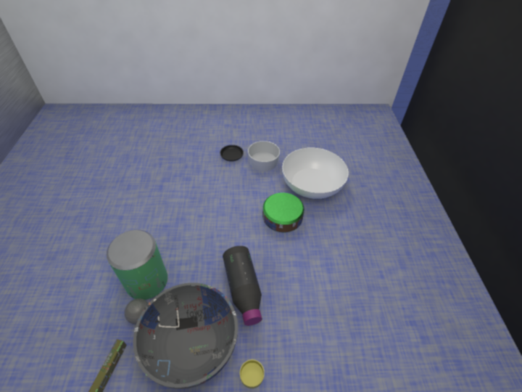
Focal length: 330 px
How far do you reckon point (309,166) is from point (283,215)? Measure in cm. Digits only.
18.7

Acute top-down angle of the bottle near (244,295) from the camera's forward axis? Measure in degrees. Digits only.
17

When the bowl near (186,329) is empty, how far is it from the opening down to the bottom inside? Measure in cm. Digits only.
5.4

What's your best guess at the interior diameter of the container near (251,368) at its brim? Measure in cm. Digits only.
3.4

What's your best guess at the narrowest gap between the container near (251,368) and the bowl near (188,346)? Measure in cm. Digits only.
2.6

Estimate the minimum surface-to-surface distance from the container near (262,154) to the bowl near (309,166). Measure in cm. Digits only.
2.5

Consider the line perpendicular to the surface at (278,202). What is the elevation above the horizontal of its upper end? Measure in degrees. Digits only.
90

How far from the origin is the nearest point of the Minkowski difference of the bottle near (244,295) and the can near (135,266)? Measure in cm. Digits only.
10.2

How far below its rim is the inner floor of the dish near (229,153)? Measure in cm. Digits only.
0.7

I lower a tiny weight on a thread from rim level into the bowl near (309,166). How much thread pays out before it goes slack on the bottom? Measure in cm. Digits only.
4.2

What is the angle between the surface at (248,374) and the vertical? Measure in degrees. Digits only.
90

